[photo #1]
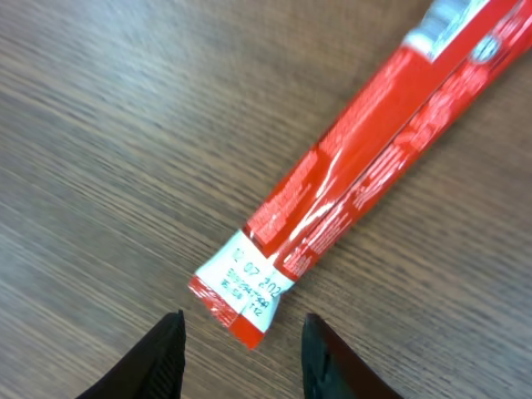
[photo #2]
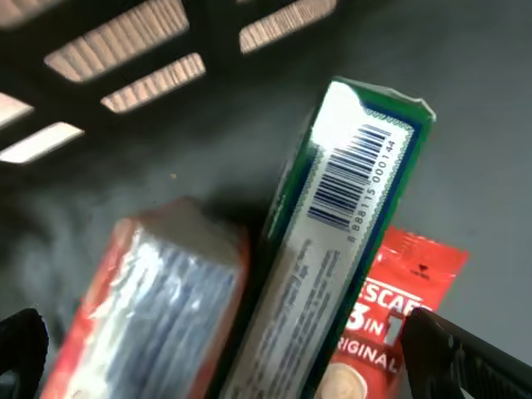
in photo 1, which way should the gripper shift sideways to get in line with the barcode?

right

